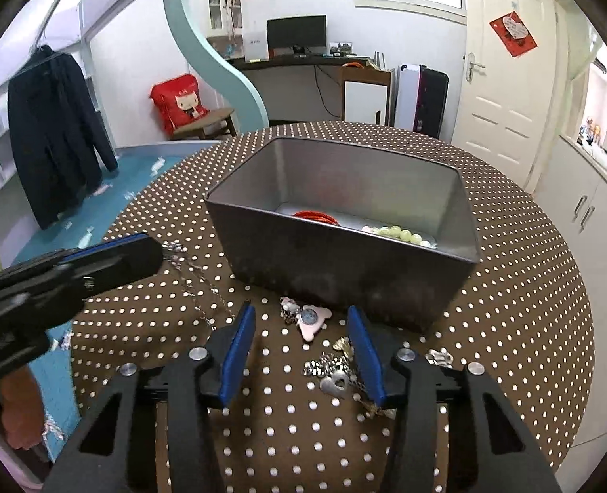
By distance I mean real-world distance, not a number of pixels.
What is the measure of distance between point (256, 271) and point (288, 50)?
2.25m

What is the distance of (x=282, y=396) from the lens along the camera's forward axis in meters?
0.12

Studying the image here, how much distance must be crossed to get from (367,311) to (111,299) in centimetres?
20.4

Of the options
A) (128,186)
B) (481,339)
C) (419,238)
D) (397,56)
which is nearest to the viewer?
(481,339)

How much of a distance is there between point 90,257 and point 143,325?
95mm

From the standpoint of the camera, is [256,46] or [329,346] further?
[256,46]

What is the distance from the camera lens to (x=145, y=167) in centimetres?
96.8

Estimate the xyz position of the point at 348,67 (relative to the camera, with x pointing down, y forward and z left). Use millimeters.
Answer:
(-1068, 1162, -270)

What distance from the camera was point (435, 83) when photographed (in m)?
1.12

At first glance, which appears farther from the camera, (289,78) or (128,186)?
(289,78)

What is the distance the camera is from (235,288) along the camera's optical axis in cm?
16.8

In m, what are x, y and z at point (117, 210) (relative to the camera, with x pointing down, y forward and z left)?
(-0.143, 0.755, 0.737)

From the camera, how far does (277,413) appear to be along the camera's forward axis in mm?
108

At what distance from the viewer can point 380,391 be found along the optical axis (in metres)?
0.06

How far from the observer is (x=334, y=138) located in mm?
348

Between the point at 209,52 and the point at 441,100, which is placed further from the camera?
the point at 441,100

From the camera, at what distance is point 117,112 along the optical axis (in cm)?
105.4

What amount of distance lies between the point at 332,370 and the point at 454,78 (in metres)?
2.19

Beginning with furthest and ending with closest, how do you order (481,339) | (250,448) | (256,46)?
(256,46) > (481,339) > (250,448)

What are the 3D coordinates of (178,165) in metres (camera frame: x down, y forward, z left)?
(-0.122, 0.319, 0.187)

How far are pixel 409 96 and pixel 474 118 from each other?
2.282ft

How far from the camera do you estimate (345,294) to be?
135 millimetres

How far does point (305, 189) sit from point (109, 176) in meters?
1.35
